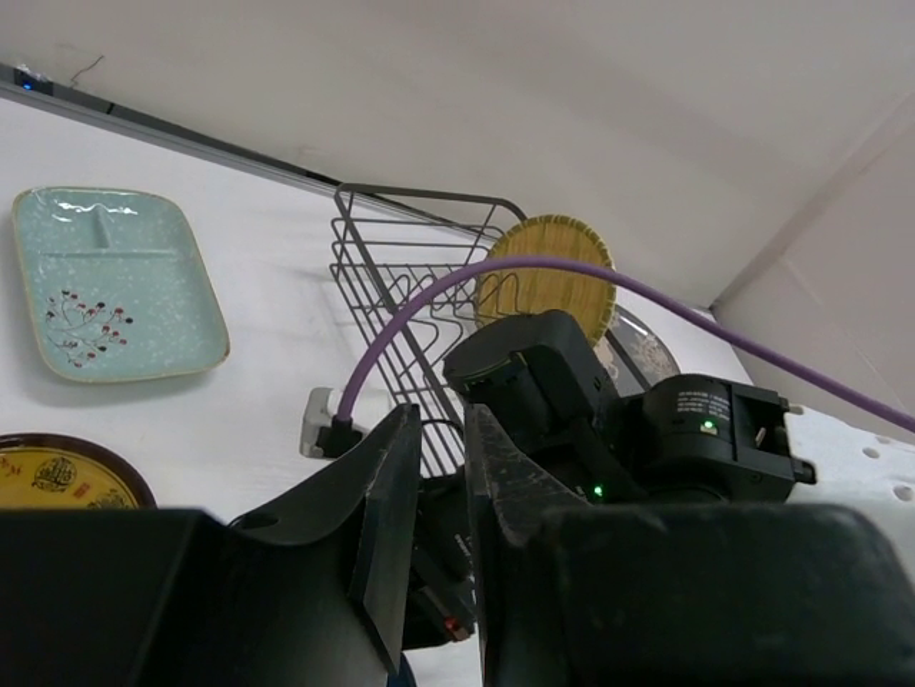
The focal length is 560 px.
**Question:** Tell me whether the jaws would still fall short of the pale mint rectangular dish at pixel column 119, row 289 once pushed 20 cm along their axis.
**Answer:** Yes.

**Question:** Operator question: is the pale mint rectangular dish to the gripper's left in this view?
**Answer:** Yes.

